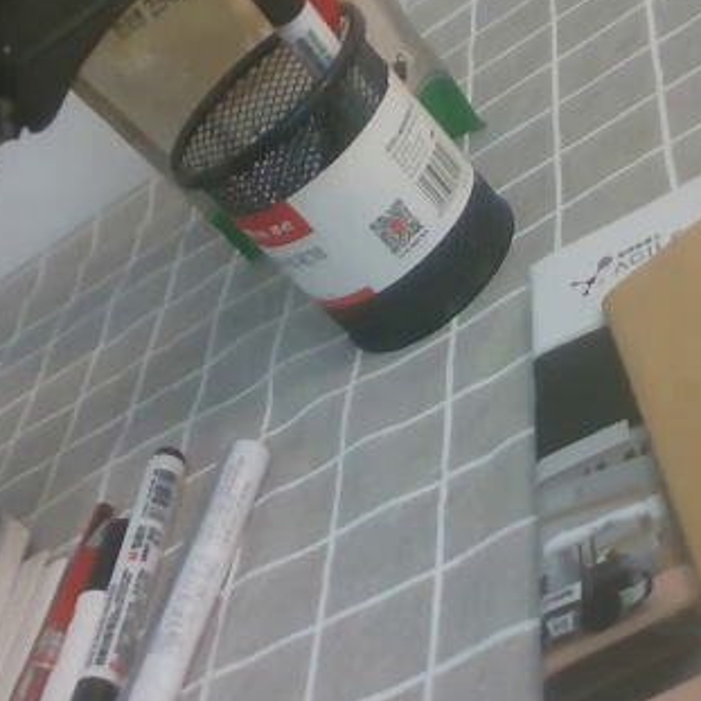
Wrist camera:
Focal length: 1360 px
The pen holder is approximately 7.6 cm in width.
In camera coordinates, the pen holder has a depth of 47.1 cm.
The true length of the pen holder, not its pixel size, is 12.0 cm.
